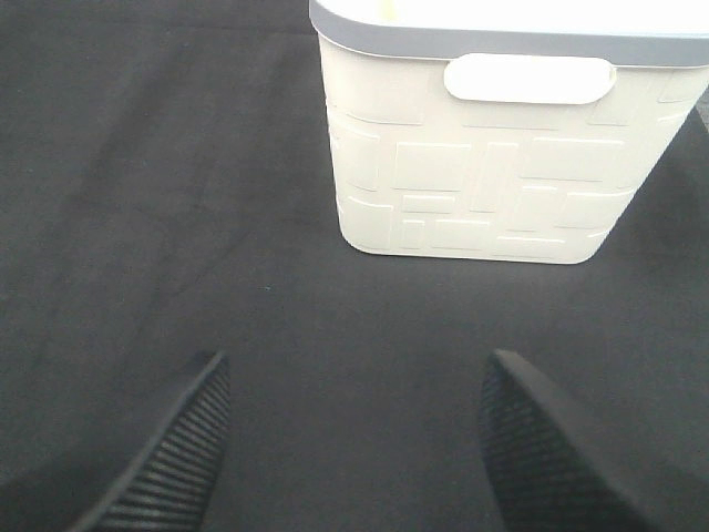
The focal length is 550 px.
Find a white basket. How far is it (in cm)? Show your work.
Location: (487, 166)
Edge pixels: (329, 132), (677, 132)
Apparent size = 677 - 329 = 348 px
Physical size ~ 21.7 cm
Distance = focal length * physical size / apparent size = 550 * 21.7 / 348 = 34.3 cm
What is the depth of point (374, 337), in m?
0.40
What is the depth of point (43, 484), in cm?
7.0
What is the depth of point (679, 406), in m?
0.38
